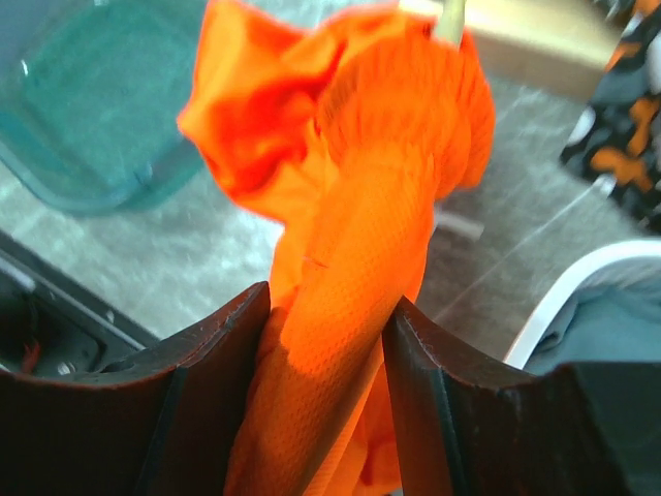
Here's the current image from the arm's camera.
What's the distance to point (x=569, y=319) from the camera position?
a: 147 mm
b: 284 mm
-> b
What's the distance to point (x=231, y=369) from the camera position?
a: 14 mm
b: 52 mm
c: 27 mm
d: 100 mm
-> d
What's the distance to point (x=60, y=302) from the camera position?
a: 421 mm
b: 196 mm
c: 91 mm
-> a
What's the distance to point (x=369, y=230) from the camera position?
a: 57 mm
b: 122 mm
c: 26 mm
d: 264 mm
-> b
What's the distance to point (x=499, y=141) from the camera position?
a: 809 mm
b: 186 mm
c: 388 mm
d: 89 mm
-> c
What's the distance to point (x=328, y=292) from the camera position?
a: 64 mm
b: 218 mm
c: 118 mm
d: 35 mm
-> c
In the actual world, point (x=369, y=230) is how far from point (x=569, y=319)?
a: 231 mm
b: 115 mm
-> a
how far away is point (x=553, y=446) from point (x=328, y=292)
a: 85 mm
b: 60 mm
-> a
